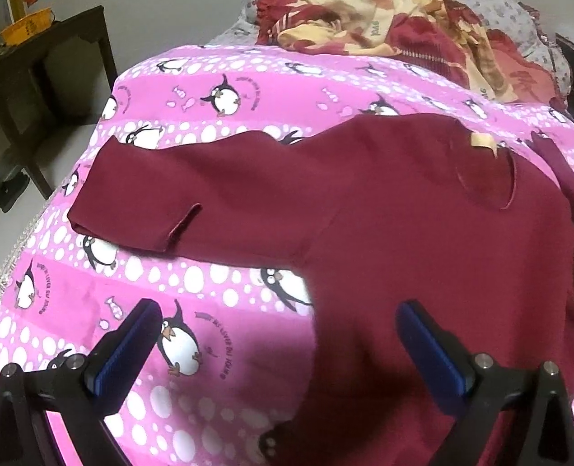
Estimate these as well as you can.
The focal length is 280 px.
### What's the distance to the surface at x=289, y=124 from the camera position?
About 29.1 centimetres

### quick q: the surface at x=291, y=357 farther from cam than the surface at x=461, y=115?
Nope

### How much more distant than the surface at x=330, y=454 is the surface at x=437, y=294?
About 5.5 centimetres

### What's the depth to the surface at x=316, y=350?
About 18.7 centimetres

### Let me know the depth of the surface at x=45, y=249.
About 21.3 centimetres

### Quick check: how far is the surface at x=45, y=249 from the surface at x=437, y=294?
About 37.7 centimetres

